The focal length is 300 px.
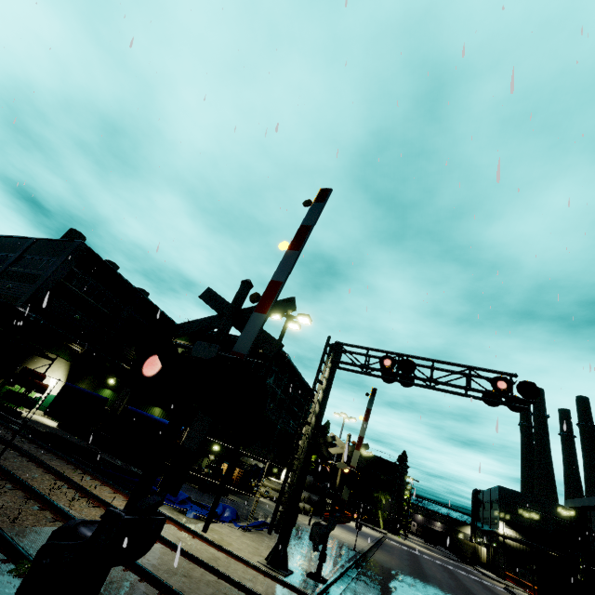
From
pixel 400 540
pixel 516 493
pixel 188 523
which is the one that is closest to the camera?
pixel 188 523

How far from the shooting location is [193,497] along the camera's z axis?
17.9 metres

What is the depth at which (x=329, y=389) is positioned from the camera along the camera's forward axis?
13.5m

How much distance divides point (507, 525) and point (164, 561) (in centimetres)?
7715

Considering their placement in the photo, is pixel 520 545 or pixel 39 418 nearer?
pixel 39 418

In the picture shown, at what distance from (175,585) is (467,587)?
33650 millimetres

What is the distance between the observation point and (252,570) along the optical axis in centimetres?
938

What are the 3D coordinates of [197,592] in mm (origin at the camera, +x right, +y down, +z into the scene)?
(-2253, 6655, 6707)

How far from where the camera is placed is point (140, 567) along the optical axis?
21.3 ft

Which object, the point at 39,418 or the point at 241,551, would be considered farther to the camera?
the point at 39,418

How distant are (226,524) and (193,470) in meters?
9.83

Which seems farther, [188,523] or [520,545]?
[520,545]

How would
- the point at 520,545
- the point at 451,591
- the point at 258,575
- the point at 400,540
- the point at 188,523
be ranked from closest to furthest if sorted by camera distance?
1. the point at 258,575
2. the point at 188,523
3. the point at 451,591
4. the point at 400,540
5. the point at 520,545

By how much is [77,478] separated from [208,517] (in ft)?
18.0

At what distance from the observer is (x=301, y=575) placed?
1074 cm

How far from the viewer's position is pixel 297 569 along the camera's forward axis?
446 inches

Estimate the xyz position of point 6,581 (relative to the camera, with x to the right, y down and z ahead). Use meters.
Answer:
(-4.62, 4.52, 4.73)

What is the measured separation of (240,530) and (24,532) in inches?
386

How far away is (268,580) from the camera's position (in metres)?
9.05

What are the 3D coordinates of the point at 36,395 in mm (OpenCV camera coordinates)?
(-24051, 9046, 27438)

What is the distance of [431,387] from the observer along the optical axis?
12.7 meters

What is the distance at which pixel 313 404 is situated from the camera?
45.0 ft

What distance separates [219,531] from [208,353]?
1233cm
